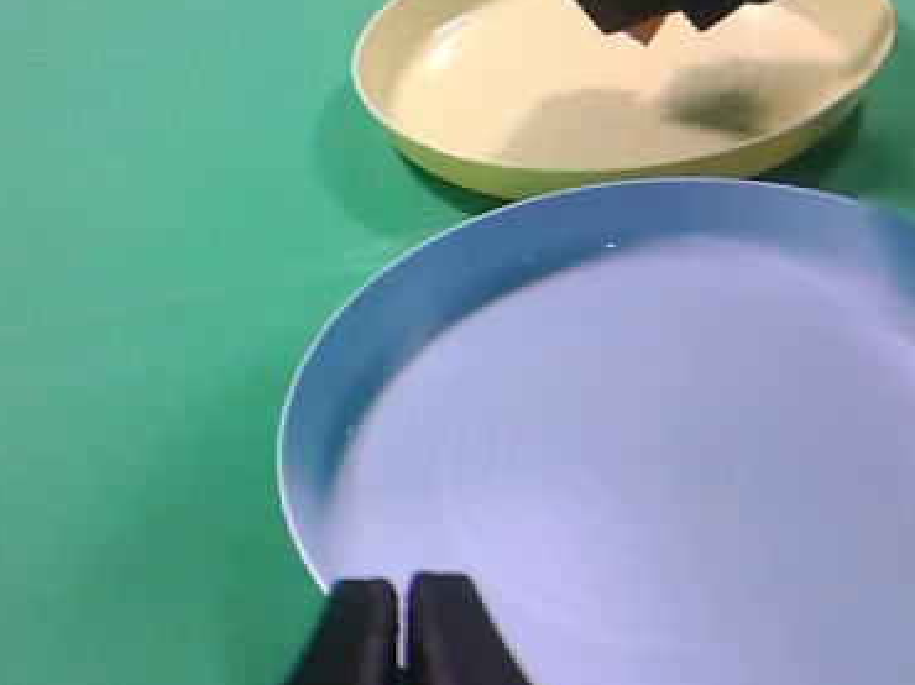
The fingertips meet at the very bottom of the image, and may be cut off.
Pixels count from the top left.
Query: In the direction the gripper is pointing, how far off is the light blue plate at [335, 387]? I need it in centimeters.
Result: Approx. 20.7 cm.
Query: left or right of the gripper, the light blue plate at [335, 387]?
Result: Left.
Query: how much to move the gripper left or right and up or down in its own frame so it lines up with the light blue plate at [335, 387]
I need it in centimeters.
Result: Left by 1.7 cm, down by 5.8 cm.
